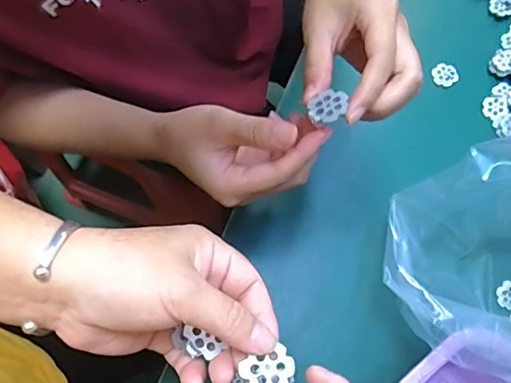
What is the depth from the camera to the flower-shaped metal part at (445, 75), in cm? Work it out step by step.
Opposite edges: (431, 75), (459, 75)
True size across the view ≈ 3.0 cm
Size in the image = 459 - 431 = 28 px
Focal length ≈ 510 px
Depth = focal length × true size / size in the image = 510 × 3.0 / 28 = 54.6 cm
